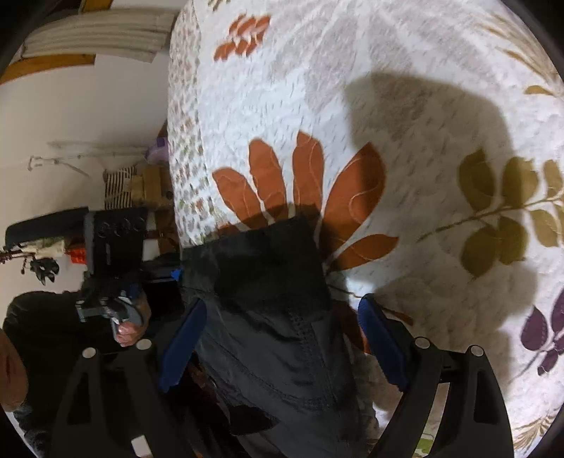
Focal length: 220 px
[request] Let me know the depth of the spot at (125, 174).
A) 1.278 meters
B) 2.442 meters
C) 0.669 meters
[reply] A) 1.278 meters
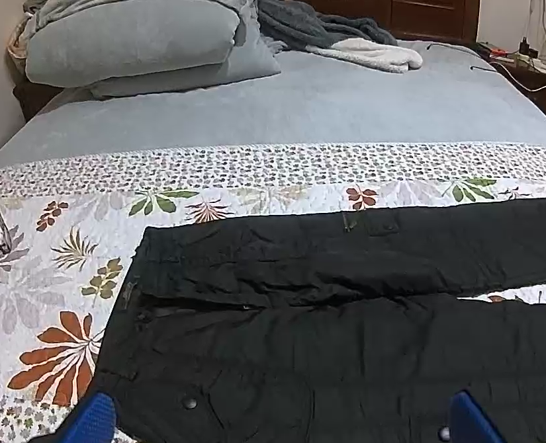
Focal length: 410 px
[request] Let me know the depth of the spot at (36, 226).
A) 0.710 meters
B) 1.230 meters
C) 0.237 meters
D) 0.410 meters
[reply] A) 0.710 meters
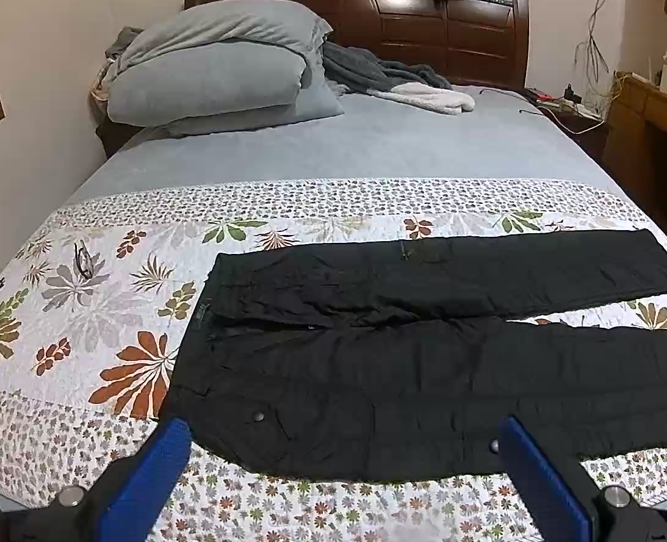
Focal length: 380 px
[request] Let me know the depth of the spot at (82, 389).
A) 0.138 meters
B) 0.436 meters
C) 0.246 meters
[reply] B) 0.436 meters
